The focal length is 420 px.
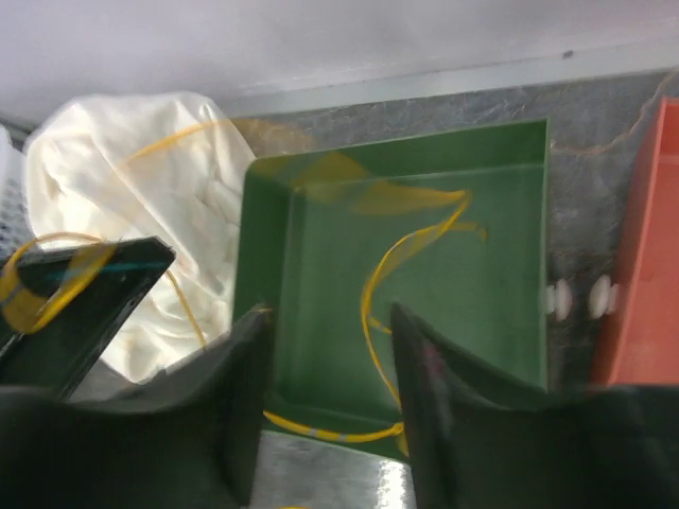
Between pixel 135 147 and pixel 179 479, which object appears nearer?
pixel 179 479

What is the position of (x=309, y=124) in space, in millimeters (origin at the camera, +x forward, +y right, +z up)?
(352, -24, 111)

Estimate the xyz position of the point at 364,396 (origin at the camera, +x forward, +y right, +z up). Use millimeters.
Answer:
(292, 19, -99)

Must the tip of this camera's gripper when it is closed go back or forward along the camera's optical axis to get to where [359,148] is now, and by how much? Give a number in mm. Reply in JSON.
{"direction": "forward", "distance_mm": 113}

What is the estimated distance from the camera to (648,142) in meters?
0.20

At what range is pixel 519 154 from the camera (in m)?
0.25

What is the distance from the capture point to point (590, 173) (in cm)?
25.0

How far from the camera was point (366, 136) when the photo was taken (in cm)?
32.5

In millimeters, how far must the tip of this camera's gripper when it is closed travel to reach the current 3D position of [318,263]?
177

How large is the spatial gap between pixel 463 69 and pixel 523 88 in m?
0.05

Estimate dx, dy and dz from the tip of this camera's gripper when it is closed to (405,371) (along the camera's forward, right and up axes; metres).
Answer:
(-0.058, 0.017, -0.005)

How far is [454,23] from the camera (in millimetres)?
270

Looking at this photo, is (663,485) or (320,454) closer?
(663,485)

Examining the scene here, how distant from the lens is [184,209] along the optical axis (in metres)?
0.31

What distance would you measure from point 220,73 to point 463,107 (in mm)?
220

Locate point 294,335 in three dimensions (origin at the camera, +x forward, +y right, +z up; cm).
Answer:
(32.4, -3.4, -6.3)

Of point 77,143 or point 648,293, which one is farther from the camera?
point 77,143

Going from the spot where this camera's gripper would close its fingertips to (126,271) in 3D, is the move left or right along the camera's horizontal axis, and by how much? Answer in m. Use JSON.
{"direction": "left", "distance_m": 0.079}

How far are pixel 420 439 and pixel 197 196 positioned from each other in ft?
0.97

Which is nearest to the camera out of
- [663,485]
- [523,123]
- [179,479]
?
[663,485]

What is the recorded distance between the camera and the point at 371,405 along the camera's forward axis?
289 mm

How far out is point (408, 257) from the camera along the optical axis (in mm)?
292

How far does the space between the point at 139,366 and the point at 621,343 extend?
34.7 cm

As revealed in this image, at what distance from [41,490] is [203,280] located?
280mm

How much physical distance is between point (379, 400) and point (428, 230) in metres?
0.12

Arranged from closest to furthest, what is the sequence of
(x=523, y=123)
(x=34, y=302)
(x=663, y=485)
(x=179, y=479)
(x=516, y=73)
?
(x=663, y=485) → (x=179, y=479) → (x=34, y=302) → (x=523, y=123) → (x=516, y=73)

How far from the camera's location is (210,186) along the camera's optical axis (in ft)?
1.10
